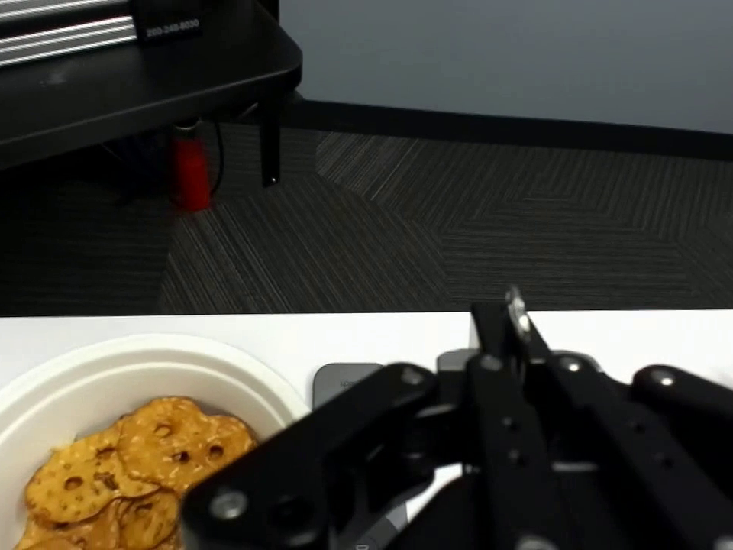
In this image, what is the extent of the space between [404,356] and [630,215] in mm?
1392

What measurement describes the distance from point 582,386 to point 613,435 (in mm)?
22

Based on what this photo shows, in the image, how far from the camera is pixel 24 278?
1207 mm

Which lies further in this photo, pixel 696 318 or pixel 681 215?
pixel 681 215

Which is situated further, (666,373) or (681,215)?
(681,215)

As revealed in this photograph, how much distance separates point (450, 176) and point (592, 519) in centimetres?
147.9

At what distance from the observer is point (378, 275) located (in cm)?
130.1

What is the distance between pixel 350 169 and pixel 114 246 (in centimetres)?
60.0

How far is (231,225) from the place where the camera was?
52.84 inches

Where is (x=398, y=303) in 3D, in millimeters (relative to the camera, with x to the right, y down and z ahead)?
(74, 65, 1263)

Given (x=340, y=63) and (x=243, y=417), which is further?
(x=340, y=63)

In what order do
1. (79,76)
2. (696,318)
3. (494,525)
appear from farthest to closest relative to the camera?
(696,318), (79,76), (494,525)

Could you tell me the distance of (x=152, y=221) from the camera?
1.327 metres

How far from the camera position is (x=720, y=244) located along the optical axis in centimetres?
149.2

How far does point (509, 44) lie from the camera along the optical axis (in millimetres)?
1406

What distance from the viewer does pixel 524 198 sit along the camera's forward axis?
4.928 feet

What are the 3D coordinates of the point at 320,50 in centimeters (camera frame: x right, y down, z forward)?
(-11.4, -56.0, 141.0)

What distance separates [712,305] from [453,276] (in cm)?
66.0

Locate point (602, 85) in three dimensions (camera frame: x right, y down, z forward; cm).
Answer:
(64.5, -51.6, 150.3)

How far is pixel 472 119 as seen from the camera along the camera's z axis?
61.25 inches

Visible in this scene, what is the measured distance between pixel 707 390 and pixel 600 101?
1627 mm

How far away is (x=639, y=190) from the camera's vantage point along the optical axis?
157.5cm

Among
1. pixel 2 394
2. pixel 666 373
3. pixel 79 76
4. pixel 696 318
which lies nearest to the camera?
pixel 666 373
